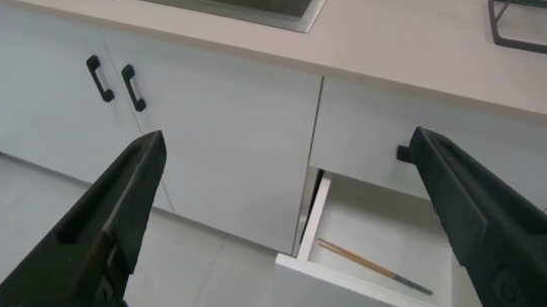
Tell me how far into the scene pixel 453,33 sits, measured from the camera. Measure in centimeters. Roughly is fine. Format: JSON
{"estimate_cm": 46}
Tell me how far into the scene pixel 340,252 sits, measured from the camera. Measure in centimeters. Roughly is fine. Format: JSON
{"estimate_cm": 62}
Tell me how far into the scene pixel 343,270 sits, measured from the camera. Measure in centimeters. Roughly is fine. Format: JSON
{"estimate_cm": 60}
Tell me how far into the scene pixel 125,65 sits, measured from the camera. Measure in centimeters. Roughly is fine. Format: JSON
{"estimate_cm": 50}
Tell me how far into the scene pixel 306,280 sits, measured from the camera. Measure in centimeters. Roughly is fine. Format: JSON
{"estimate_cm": 45}
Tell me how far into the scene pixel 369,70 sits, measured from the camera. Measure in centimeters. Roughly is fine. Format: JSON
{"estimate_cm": 38}
